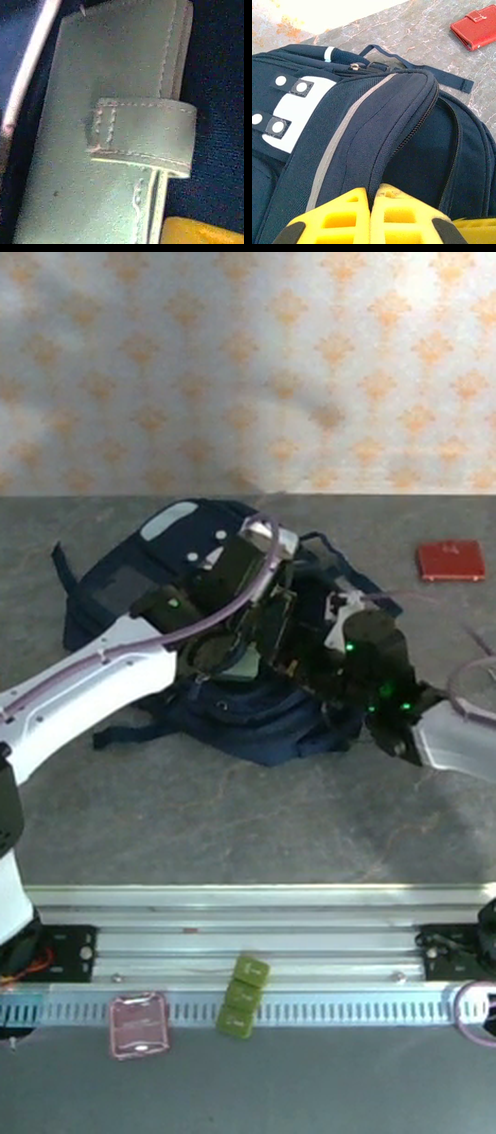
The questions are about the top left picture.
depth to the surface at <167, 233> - 9.5 cm
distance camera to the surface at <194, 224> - 9.2 cm
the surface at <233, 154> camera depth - 13.1 cm
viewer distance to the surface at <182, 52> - 14.0 cm
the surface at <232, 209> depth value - 13.2 cm
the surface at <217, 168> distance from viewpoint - 13.4 cm
